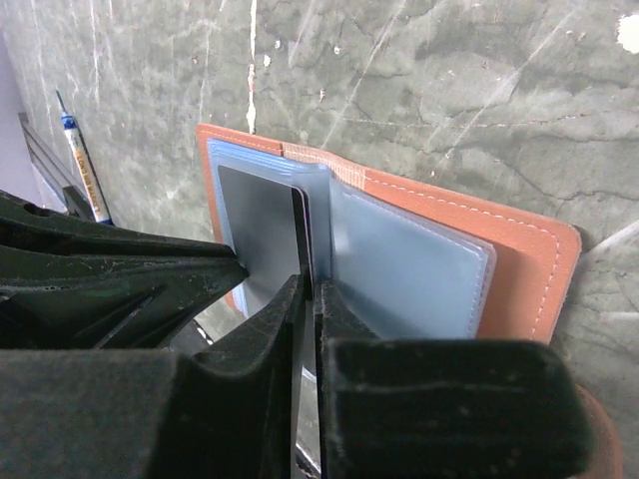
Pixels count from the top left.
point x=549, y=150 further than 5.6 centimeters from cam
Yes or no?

yes

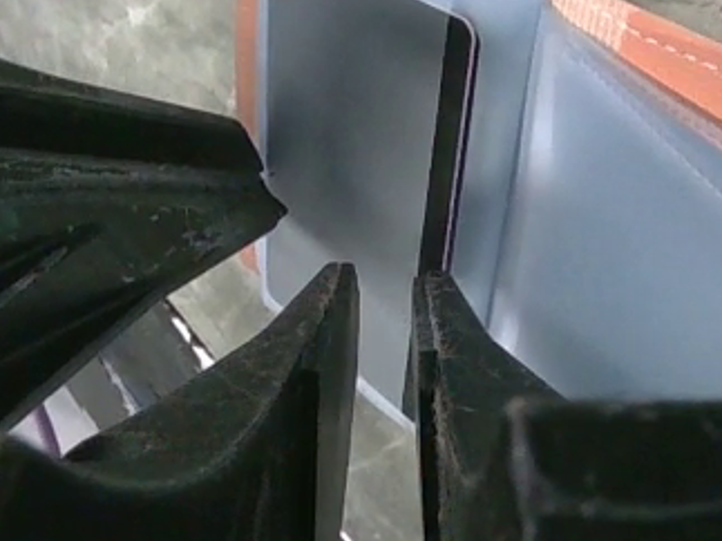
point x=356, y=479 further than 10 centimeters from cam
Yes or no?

yes

